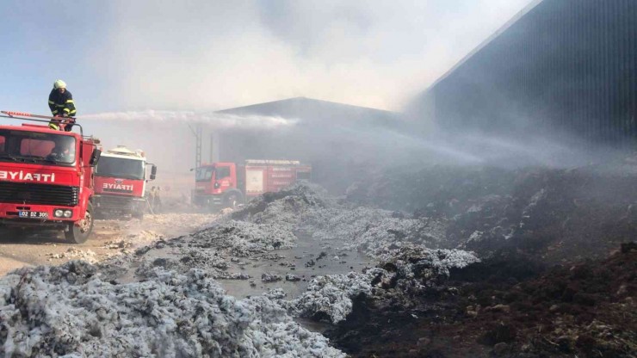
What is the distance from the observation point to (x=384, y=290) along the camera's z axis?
648 cm

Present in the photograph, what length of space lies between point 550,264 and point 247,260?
229 inches

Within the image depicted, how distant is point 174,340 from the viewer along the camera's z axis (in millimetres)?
3260

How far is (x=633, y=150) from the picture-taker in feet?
32.8

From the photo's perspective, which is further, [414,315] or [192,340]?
[414,315]

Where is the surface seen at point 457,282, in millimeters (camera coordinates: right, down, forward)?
(2229, 1663, 6836)

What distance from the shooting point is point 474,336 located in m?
4.50

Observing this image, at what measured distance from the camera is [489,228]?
976 cm

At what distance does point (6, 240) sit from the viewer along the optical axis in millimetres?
9469

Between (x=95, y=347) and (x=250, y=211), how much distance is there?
14.7 metres

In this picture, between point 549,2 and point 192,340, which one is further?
point 549,2

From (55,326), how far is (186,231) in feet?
42.0

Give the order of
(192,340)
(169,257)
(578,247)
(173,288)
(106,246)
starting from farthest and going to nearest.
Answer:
(106,246)
(169,257)
(578,247)
(173,288)
(192,340)

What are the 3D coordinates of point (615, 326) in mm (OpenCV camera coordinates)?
(2778, 1379, 3982)

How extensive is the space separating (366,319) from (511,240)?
4.52 meters

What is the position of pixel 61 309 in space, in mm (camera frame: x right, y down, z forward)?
(-1813, 920, 3008)

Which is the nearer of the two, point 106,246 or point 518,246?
point 518,246

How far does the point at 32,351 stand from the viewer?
2.68 meters

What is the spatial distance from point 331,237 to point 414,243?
10.8ft

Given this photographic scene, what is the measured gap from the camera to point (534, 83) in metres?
14.4

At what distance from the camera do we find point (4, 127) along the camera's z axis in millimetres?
8883

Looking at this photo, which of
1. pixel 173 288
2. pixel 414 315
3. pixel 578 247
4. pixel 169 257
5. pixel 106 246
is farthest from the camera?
pixel 106 246

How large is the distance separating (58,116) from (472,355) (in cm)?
1016
